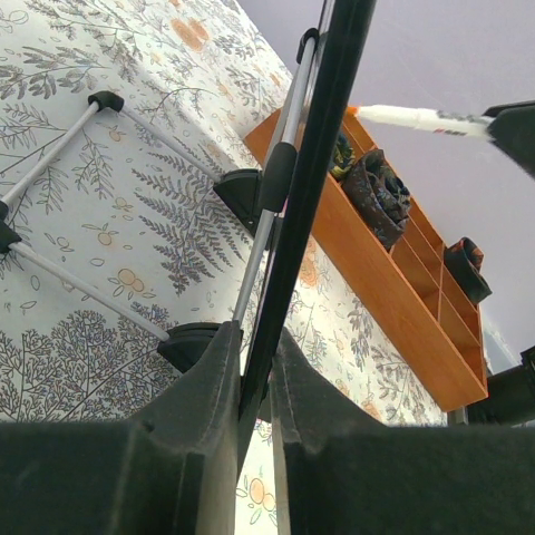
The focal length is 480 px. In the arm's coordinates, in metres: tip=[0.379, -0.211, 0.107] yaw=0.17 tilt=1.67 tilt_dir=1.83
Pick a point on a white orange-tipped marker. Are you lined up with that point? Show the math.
White orange-tipped marker: at (425, 119)
Going straight down, the gripper lands at: (79, 451)
Offset right in the picture ≈ 0.045 m
Offset up in the picture ≈ 0.120 m
Picture right, in the arm's axes = (cos(yaw), sin(yaw)) = (cos(0.17), sin(0.17)) = (0.986, 0.169)
Picture up, in the arm's axes = (-sin(yaw), cos(yaw)) = (-0.169, 0.986)
Move = offset right * picture right + offset up * picture up = 0.045 * (0.986, 0.169) + 0.120 * (-0.169, 0.986) = (0.024, 0.126) m
Target = tip + move = (0.379, -0.211) + (0.024, 0.126) = (0.403, -0.085) m
Length of the move = sqrt(0.024^2 + 0.126^2) = 0.128 m
Lined up (within 0.02 m)? 0.128 >= 0.02, so no
